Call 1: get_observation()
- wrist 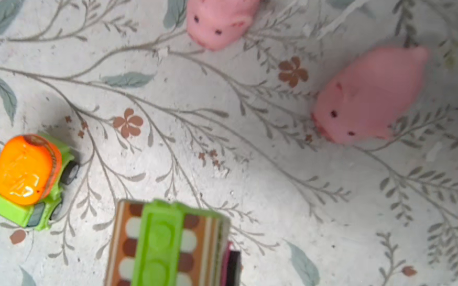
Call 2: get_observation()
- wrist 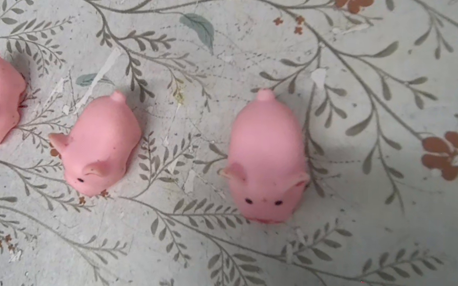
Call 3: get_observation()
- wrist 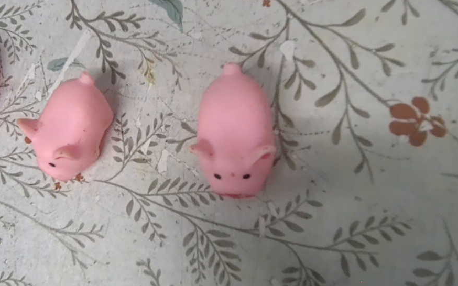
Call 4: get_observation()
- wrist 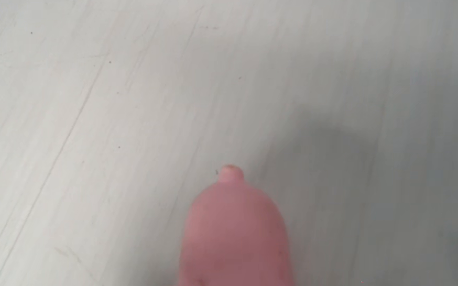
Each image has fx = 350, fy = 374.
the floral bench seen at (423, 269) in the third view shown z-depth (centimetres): 14.4
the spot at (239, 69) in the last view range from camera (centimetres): 14.1
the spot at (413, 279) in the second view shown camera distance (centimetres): 14.7
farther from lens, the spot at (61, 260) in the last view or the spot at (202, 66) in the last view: spot at (202, 66) in the last view
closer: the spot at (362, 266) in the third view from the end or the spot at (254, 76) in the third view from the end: spot at (362, 266) in the third view from the end
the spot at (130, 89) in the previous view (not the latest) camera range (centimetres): 17.4
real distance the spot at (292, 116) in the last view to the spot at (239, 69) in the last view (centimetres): 2.8
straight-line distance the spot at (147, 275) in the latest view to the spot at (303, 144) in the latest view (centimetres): 6.7
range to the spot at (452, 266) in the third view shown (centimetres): 14.2
